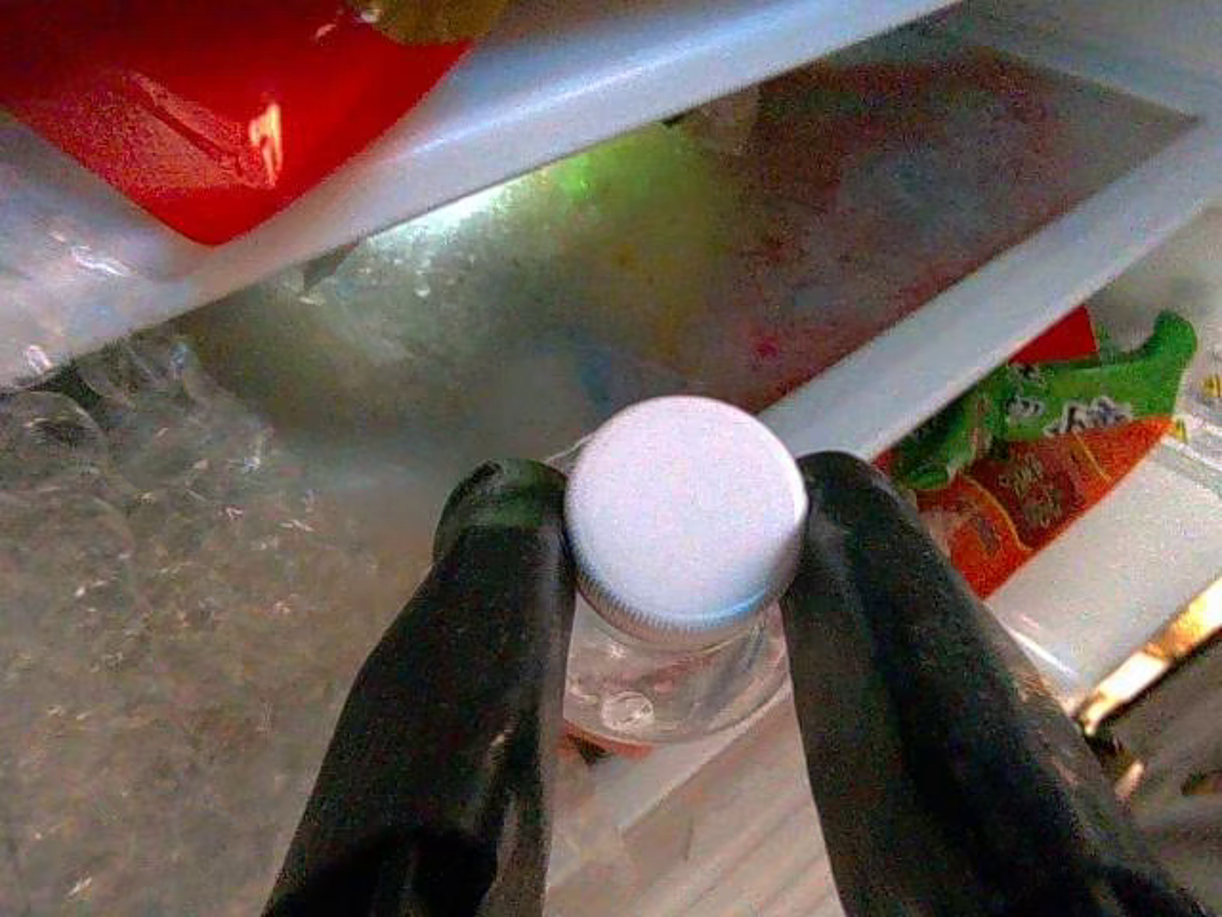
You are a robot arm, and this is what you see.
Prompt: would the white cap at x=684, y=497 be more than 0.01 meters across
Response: Yep.

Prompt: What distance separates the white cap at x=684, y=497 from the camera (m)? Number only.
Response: 0.089

